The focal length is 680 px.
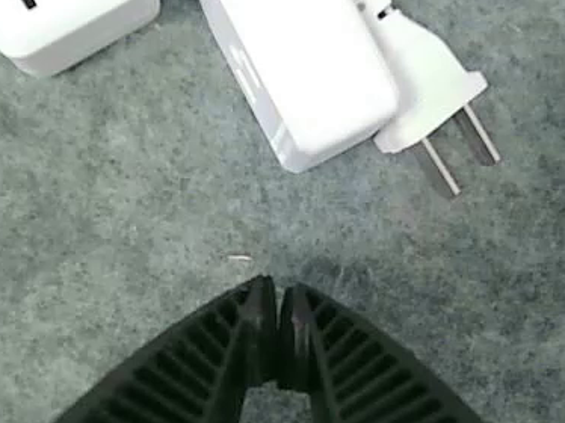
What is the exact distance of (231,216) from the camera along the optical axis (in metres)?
0.141

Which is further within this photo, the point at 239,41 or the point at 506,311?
the point at 506,311

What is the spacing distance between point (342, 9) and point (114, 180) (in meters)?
0.057

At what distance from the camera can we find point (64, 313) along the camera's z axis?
0.446 feet

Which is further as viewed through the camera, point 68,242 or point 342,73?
point 68,242

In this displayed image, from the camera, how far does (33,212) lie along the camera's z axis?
0.137 m

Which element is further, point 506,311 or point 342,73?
point 506,311

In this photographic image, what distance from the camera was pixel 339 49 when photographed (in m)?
0.116

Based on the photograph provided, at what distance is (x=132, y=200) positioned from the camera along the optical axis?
139mm

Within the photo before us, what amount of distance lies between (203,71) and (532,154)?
0.075 meters

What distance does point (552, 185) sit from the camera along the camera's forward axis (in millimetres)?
150

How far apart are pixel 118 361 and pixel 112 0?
0.224 ft

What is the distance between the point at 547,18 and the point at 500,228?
0.165ft

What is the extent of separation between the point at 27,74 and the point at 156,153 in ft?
0.095

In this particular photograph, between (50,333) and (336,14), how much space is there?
0.265 feet

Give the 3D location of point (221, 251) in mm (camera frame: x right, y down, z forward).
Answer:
(-12, 8, 141)

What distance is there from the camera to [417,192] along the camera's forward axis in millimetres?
147

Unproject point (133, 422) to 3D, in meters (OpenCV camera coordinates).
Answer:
(-0.020, 0.028, 0.093)

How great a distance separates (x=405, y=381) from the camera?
100mm

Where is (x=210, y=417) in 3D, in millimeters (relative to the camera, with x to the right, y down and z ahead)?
(-9, 27, 92)

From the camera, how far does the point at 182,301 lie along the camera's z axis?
13.9 cm
